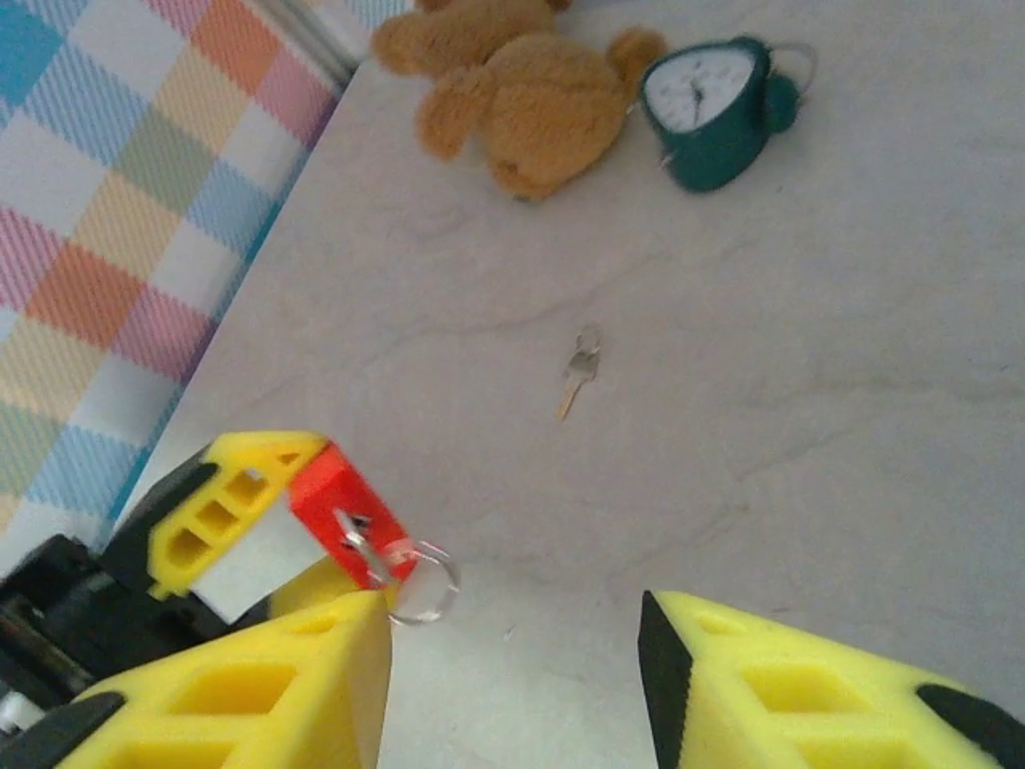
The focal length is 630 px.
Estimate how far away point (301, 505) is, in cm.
17.9
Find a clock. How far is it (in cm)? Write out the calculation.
Pixel: (716, 100)
Edges: (714, 41), (755, 156)
Apparent size = sqrt((755 - 714)**2 + (156 - 41)**2) = 122 px
Real size ~ 8.2 cm
Distance = focal length * real size / apparent size = 630 * 8.2 / 122 = 42.3 cm
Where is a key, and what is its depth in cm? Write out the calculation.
Pixel: (582, 369)
Edges: (566, 416), (595, 327)
Apparent size = sqrt((595 - 566)**2 + (416 - 327)**2) = 94 px
Real size ~ 6.6 cm
Distance = focal length * real size / apparent size = 630 * 6.6 / 94 = 44.2 cm
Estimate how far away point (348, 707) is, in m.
0.072
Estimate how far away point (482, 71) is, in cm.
45.0
